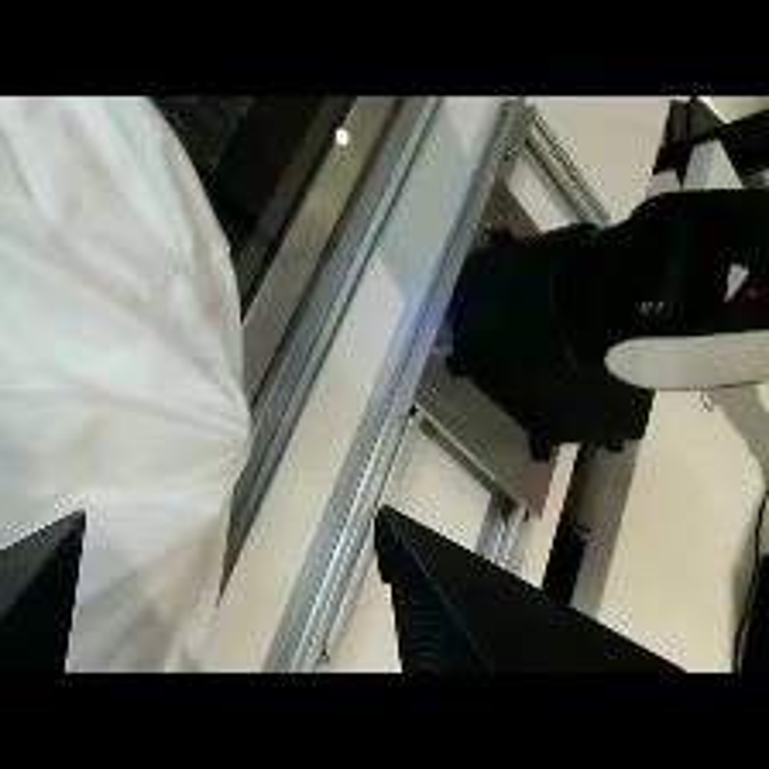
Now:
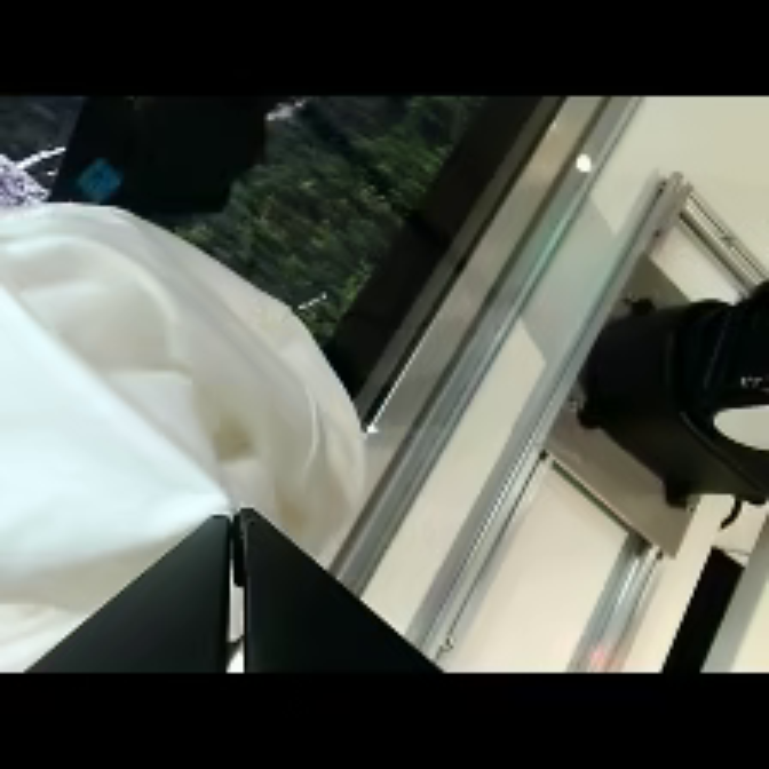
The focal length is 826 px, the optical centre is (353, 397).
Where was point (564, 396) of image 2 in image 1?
[431, 339]
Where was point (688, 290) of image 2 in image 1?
[539, 220]
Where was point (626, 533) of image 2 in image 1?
[489, 496]
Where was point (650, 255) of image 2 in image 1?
[504, 180]
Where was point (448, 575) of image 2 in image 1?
[316, 564]
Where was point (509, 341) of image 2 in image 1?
[367, 274]
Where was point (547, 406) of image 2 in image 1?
[412, 352]
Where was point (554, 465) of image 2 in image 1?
[423, 421]
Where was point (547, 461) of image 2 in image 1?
[416, 417]
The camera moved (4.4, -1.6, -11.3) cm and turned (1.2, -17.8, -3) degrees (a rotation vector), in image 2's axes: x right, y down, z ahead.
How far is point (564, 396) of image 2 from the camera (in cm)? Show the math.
Same point in image 1: (431, 339)
Lens distortion: small
Corrected for the turn = (431, 339) rotated by (-1.2, 17.8, 3) degrees = (709, 364)
Parallax in x = 709 − 564 = 145 px
Pixels from centre = 709 − 353 = 356 px
Depth = (focal length × move right − pixels from centre × move ahead) ÷ parallax = (826 × 4.4 − 356 × (-11.3)) ÷ 145 = (3634.4 − (-4022.8)) ÷ 145 = 7657.2 ÷ 145 = 52.8 cm
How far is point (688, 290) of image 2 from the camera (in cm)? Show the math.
Same point in image 1: (539, 220)
Lens distortion: small
Corrected for the turn = (539, 220) rotated by (-1.2, 17.8, 3) degrees = (848, 234)
Parallax in x = 848 − 688 = 160 px
Pixels from centre = 848 − 353 = 495 px
Depth = (focal length × move right − pixels from centre × move ahead) ÷ parallax = (826 × 4.4 − 495 × (-11.3)) ÷ 160 = (3634.4 − (-5593.5)) ÷ 160 = 9227.9 ÷ 160 = 57.7 cm
